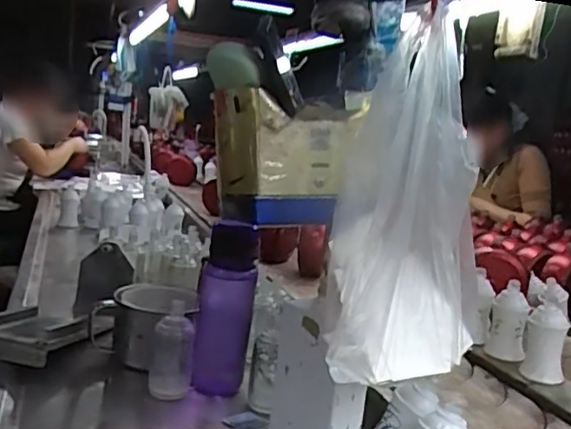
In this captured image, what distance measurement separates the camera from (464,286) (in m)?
0.609

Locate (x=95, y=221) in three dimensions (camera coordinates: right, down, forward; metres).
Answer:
(-0.566, 0.019, 1.826)

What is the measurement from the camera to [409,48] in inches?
21.76

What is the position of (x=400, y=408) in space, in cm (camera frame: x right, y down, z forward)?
(12.6, 21.2, 66.5)

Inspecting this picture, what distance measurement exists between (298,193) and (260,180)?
0.148 feet

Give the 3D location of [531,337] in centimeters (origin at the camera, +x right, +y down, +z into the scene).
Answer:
(35.8, 17.9, 88.5)

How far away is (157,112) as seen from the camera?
7.384 feet

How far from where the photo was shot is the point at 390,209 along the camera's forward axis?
1.778 feet

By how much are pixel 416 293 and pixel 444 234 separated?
6.2 centimetres

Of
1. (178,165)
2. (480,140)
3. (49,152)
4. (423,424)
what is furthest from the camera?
(178,165)

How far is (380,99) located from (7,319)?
2.053 ft

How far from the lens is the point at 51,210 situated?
2154mm

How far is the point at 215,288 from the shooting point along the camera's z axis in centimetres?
82.9

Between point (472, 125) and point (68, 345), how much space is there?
4.692ft

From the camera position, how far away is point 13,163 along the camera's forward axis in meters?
2.539

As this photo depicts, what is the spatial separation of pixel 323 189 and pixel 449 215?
0.446 feet

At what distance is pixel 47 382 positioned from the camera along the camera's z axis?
797mm

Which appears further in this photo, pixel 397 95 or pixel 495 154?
pixel 495 154

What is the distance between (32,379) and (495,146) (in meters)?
1.686

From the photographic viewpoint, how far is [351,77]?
69.5cm

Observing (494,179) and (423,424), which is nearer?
(423,424)

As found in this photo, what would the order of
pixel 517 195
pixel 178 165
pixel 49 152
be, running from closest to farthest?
pixel 517 195 → pixel 49 152 → pixel 178 165

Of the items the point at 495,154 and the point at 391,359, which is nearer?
the point at 391,359
